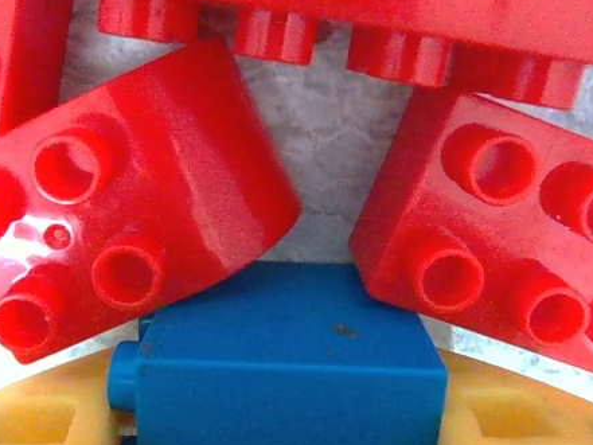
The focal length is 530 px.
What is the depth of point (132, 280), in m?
0.08
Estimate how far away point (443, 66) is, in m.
0.06
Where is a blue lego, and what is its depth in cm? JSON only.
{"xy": [276, 383], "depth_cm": 6.5}
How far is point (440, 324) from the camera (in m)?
0.10
